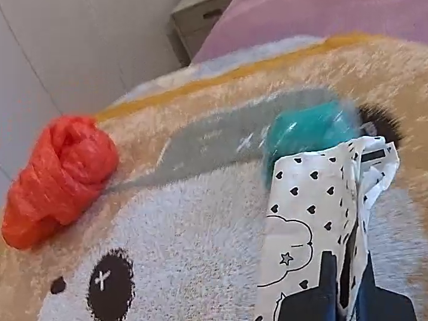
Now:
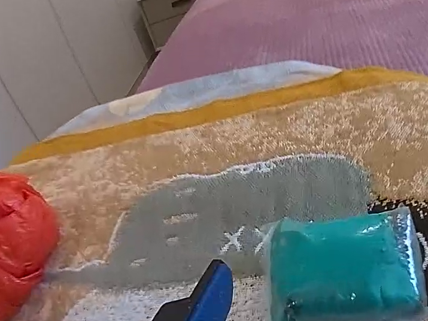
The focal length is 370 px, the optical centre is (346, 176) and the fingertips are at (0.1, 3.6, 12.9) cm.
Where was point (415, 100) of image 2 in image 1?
[379, 48]
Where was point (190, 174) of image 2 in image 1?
[218, 109]
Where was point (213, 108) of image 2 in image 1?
[237, 71]
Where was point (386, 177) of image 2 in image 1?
[349, 94]
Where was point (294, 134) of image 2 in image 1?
[291, 77]
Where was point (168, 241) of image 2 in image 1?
[201, 150]
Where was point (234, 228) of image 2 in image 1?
[247, 134]
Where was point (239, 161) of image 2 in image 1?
[253, 97]
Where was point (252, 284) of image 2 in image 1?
[255, 164]
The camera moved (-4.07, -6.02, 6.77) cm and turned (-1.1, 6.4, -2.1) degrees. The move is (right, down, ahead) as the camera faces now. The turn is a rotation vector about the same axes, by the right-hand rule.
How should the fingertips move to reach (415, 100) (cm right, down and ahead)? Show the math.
In image 1: (379, 48)
Lens distortion: small
Corrected for the turn = (379, 48) rotated by (1.1, -6.4, 2.1) degrees = (342, 41)
Disparity in x = 342 - 415 = -73 px
Pixels from centre = 342 - 346 = -4 px
Depth = (focal length × move right - pixels from centre × move ahead) / disparity = (370 × (-4.07) - (-4) × 6.77) / (-73) = (-1505.9 - (-27.08)) / (-73) = -1478.82 / (-73) = 20.3 cm
Right of the camera ≈ 3.9 cm
Down from the camera ≈ -4.3 cm
Offset = (right, down, depth) - fingertips = (3.9, -4.3, 20.3) - (0.1, 3.6, 12.9) = (3.8, -7.9, 7.4) cm
If I closed now, would that point be between the fingertips? no
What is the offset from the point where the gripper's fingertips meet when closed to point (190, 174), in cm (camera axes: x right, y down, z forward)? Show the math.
In image 1: (218, 109)
Lens distortion: too large to triangulate
Depth ≈ 19.2 cm
Right of the camera ≈ -8.7 cm
Down from the camera ≈ -0.1 cm
Offset = (right, down, depth) - fingertips = (-8.7, -0.1, 19.2) - (0.1, 3.6, 12.9) = (-8.8, -3.7, 6.3) cm
If I closed now, would that point be between the fingertips? no
